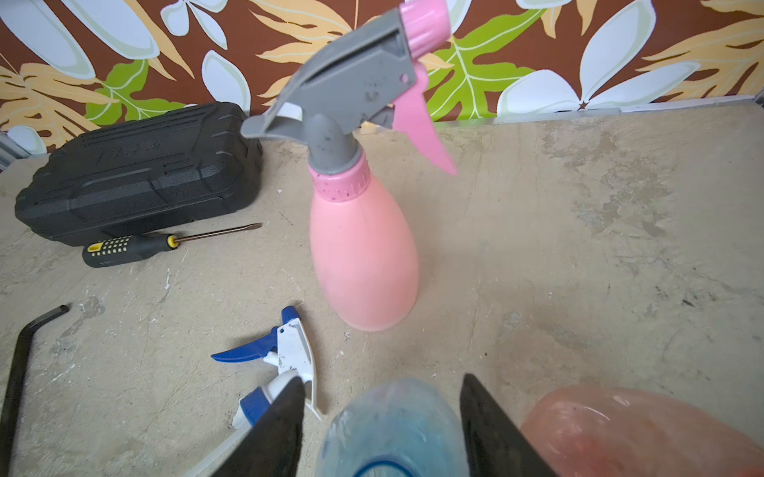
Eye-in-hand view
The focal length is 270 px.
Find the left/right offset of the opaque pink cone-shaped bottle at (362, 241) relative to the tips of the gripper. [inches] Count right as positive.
-0.5
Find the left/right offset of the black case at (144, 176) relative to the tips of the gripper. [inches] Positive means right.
-9.9
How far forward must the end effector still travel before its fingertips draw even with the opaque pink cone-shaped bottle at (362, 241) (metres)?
0.075
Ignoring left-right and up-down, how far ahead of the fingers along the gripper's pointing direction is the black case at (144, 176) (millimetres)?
216
